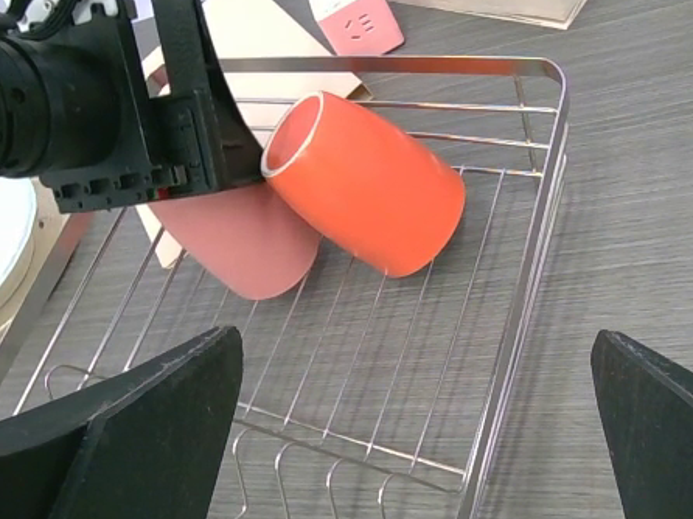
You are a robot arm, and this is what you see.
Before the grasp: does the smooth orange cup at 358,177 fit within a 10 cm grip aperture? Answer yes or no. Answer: yes
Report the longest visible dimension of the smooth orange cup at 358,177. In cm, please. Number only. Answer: 11.7
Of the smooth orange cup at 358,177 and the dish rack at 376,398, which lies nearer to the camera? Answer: smooth orange cup
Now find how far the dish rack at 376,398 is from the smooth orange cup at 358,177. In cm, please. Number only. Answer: 14.4
